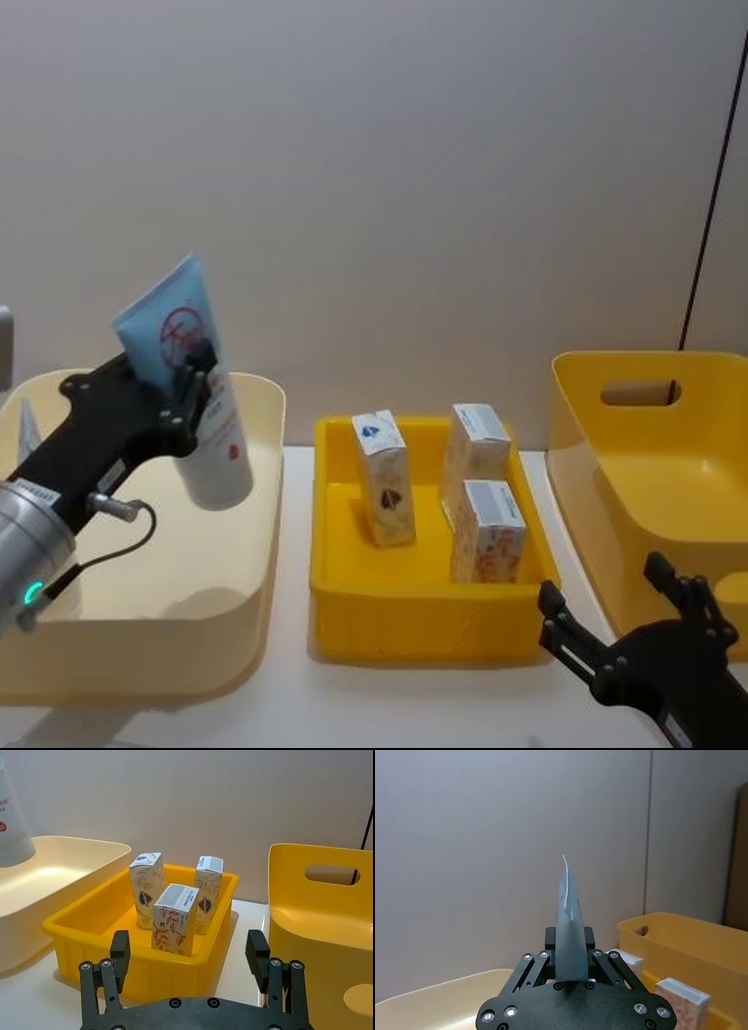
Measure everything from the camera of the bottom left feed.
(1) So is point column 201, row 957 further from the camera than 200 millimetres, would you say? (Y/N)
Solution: Y
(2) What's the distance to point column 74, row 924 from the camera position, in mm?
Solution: About 334 millimetres.
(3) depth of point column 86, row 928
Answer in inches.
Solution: Around 14 inches.
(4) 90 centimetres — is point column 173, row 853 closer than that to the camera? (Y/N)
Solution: Y
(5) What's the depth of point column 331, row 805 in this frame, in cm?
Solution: The depth is 43 centimetres.
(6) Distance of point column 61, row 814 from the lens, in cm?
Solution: That's 59 centimetres.
